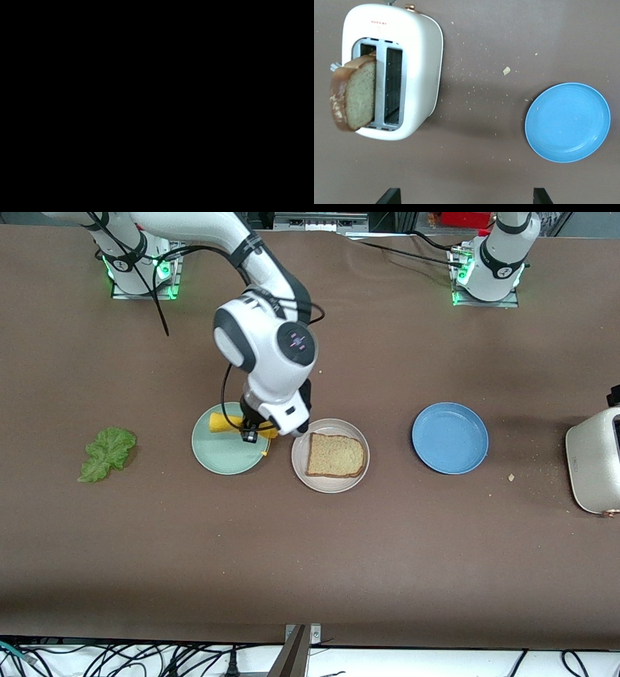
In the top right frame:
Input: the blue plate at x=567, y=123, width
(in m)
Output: I'd estimate 0.197 metres.
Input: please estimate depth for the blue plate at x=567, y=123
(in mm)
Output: It's about 537 millimetres away.
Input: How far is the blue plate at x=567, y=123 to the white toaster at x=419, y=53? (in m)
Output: Close to 0.374 metres.
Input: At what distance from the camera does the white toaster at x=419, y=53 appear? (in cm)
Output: About 34.9 centimetres from the camera.
